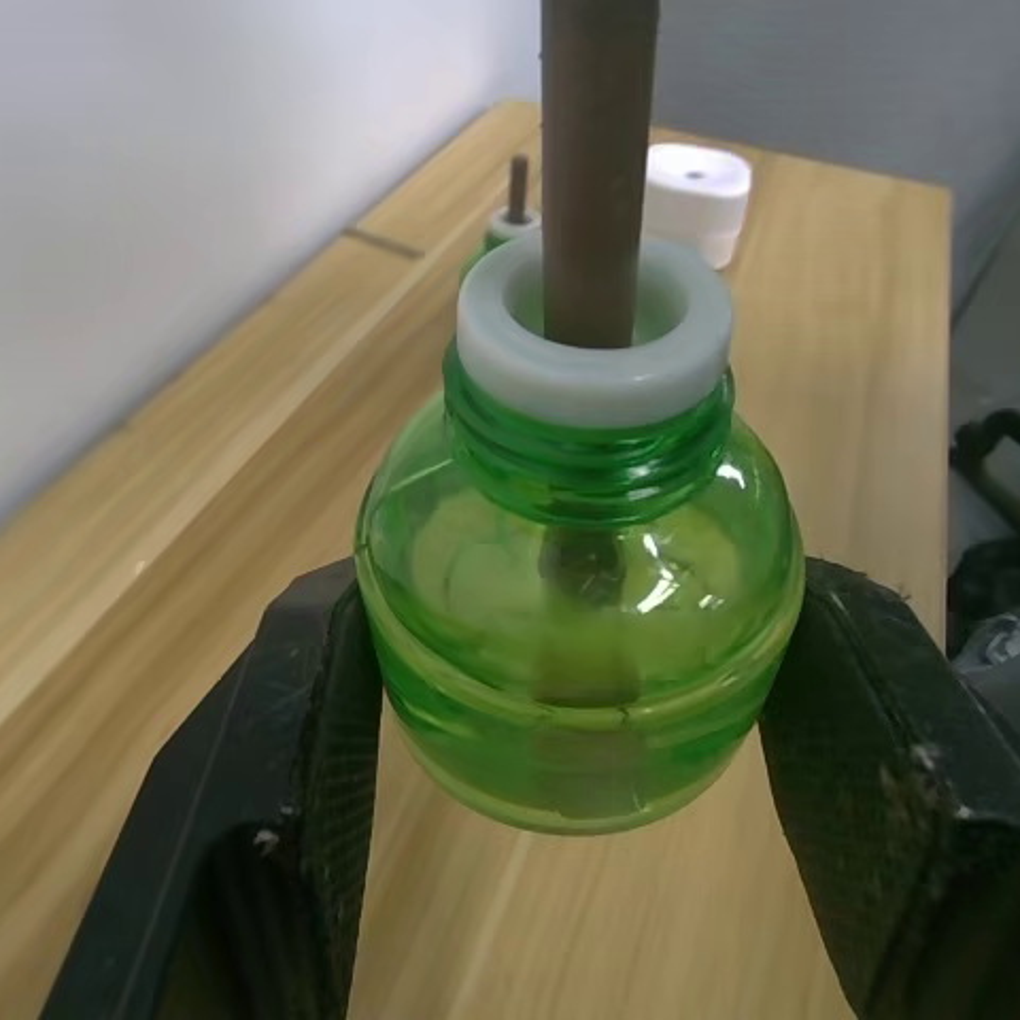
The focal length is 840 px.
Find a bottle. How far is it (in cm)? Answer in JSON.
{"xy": [581, 564], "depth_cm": 6.8}
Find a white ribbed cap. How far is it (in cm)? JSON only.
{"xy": [642, 383], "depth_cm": 6.0}
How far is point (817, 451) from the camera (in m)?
0.29
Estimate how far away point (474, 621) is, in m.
0.07
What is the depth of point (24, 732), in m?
0.21
